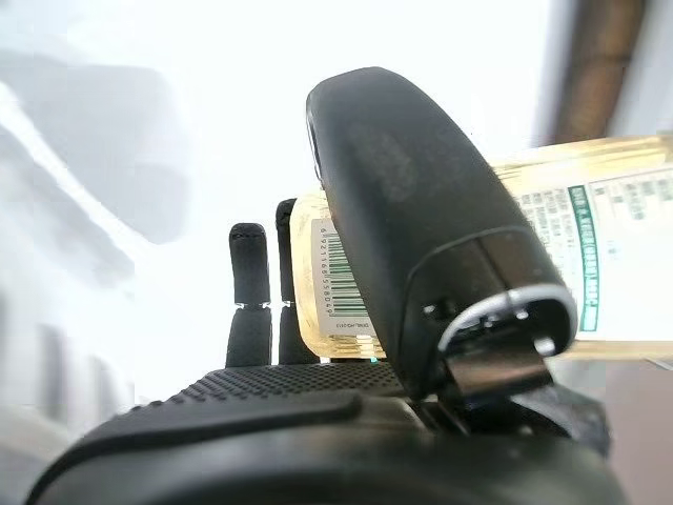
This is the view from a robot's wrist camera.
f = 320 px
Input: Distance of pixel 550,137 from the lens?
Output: Approximately 0.278 m
